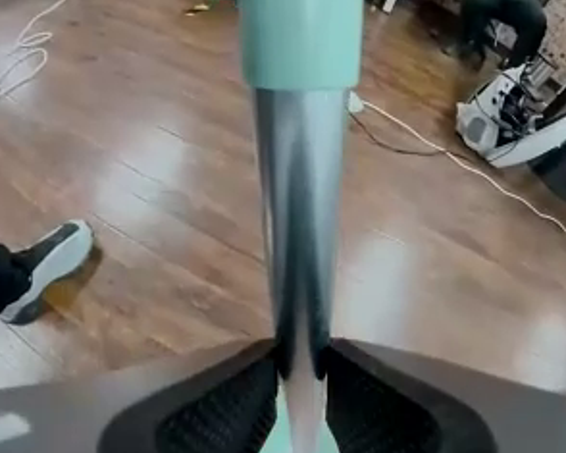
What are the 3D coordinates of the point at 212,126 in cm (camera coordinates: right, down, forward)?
(-21.5, -30.0, 83.9)

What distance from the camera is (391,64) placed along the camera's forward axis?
3.973 feet

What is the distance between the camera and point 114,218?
0.662 m

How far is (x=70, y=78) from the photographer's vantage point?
0.825 m

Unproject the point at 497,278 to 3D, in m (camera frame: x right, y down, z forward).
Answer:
(0.677, 0.178, 0.785)

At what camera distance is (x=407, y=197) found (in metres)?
0.860

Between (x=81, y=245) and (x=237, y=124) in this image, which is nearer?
(x=81, y=245)

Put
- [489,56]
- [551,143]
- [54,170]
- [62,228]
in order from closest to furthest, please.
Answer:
[62,228] < [54,170] < [551,143] < [489,56]

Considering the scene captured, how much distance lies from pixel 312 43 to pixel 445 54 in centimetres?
193.2

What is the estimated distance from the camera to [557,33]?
138.4 centimetres

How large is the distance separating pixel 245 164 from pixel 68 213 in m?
0.479

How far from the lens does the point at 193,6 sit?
113.4 centimetres

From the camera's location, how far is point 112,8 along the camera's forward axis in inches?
41.18

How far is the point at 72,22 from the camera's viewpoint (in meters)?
0.962

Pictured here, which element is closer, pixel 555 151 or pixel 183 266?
pixel 183 266

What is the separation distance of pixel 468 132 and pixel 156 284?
1.186 metres

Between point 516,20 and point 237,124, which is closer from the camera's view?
point 237,124

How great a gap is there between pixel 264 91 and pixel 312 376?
0.331 ft

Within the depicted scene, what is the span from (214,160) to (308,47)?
761mm

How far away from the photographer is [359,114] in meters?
0.990

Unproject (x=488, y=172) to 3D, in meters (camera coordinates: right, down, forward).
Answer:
(0.828, -0.208, 1.000)

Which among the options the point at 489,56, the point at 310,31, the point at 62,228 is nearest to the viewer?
the point at 310,31

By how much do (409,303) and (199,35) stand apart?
1.235 metres
